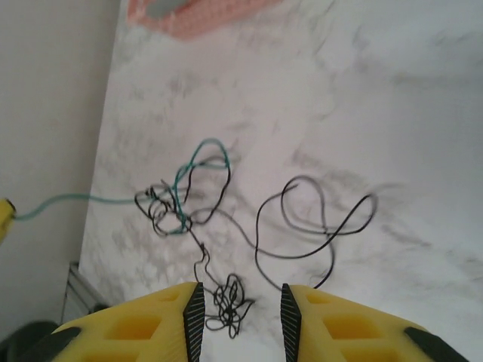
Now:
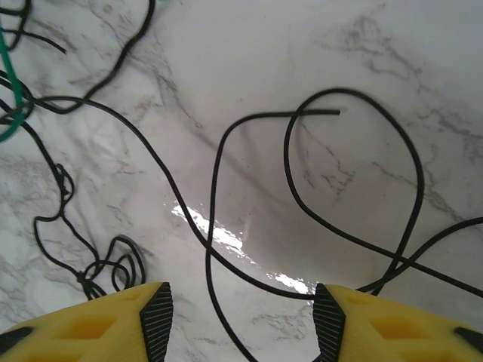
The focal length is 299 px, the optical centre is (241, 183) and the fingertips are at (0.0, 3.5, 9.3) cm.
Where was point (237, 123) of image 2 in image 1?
[264, 202]
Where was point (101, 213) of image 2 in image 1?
[221, 265]
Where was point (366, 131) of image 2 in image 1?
[308, 189]
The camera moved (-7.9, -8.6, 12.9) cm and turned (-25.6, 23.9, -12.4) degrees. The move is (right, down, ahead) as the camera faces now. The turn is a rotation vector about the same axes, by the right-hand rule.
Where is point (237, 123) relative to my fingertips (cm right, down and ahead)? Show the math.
Same point in image 1: (264, 202)
Lens distortion: small
Without the rotation = (264, 202) rotated by (25.6, -23.9, 12.4) degrees = (142, 48)
Parallax in x = 142 − 237 = -95 px
Pixels from centre = 142 − 241 = -99 px
Depth = (focal length × move right − pixels from centre × move ahead) / parallax = (299 × (-7.9) − (-99) × 12.9) / (-95) = (-2362.1 − (-1277.1)) / (-95) = -1085 / (-95) = 11.4 cm
Right of the camera = (x − centre x) × depth / focal length = (237 − 241) × 11.4 / 299 = -0.2 cm
Down from the camera = (y − centre y) × depth / focal length = (123 − 183) × 11.4 / 299 = -2.3 cm
Offset = (right, down, depth) − fingertips = (-0.2, -2.3, 11.4) − (0.0, 3.5, 9.3) = (-0.2, -5.8, 2.1) cm
Between the fingers? no
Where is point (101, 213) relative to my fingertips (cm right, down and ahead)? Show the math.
Same point in image 1: (221, 265)
Lens distortion: small
Without the rotation = (221, 265) rotated by (25.6, -23.9, 12.4) degrees = (80, 107)
Parallax in y = 107 − 213 = -106 px
Pixels from centre = 107 − 183 = -76 px
Depth = (focal length × move down − pixels from centre × move ahead) / parallax = (299 × (-8.6) − (-76) × 12.9) / (-106) = (-2571.4 − (-980.4)) / (-106) = -1591 / (-106) = 15.0 cm
Right of the camera = (x − centre x) × depth / focal length = (101 − 241) × 15.0 / 299 = -7.0 cm
Down from the camera = (y − centre y) × depth / focal length = (213 − 183) × 15.0 / 299 = 1.5 cm
Offset = (right, down, depth) − fingertips = (-7.0, 1.5, 15.0) − (0.0, 3.5, 9.3) = (-7.0, -2.0, 5.7) cm
Between the fingers? no
